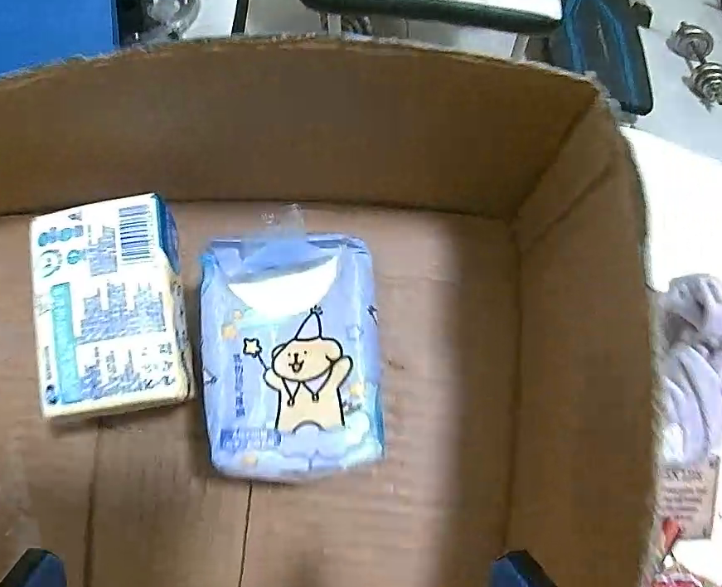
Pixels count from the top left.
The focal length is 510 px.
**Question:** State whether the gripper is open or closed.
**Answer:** The gripper is open, with its two tips far apart.

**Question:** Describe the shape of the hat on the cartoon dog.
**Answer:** The hat is cone-shaped with a pointed top.

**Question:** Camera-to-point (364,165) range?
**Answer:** Its depth is about 262 millimetres.

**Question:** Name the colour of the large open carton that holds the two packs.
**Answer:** Brown

